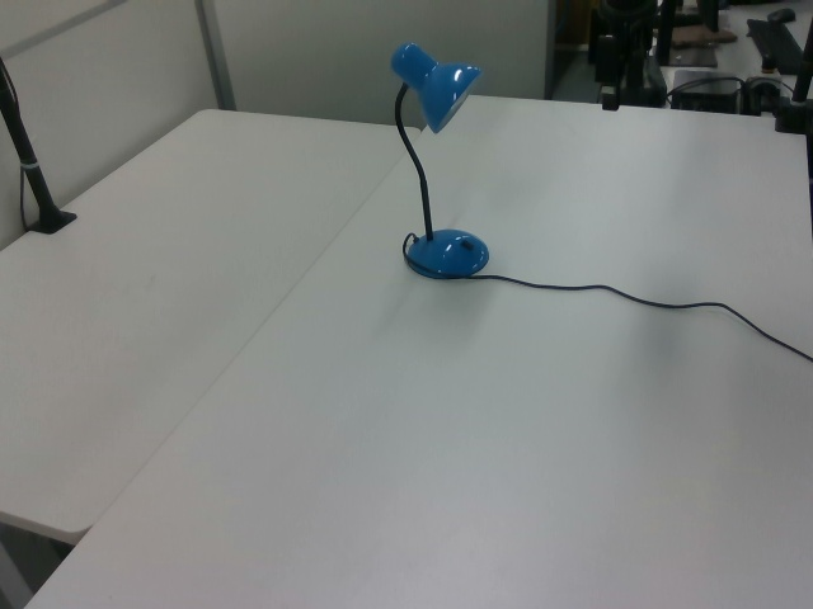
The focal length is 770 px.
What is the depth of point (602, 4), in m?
0.990
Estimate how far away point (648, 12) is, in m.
0.978
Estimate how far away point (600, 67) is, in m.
0.996
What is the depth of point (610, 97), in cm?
102.3
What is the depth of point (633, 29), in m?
1.011
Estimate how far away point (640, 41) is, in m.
1.036
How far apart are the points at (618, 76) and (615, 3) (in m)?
0.090
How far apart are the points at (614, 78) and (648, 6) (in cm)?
9.4
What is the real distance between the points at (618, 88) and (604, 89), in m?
0.018
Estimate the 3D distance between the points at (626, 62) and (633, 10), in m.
0.064
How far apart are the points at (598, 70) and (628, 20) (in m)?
0.069
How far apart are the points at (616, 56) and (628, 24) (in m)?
0.048
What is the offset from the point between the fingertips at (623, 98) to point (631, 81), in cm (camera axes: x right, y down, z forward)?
2.0, -3.0, 2.6
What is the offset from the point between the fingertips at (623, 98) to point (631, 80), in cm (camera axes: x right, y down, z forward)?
2.0, -3.2, 2.5
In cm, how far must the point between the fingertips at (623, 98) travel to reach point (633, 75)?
4.7
